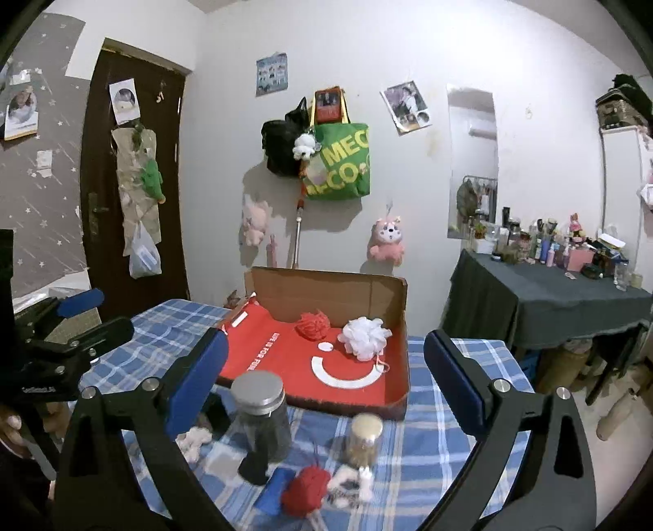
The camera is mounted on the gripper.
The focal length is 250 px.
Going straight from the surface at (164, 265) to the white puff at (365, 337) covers 157.5 centimetres.
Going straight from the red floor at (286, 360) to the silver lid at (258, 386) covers 23.5 centimetres.
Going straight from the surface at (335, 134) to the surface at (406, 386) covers 108.3 centimetres.
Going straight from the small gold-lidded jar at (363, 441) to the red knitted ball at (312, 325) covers 31.3 centimetres.
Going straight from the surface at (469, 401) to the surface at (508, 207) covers 150.1 centimetres.
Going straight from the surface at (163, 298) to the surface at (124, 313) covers 36.8 centimetres.
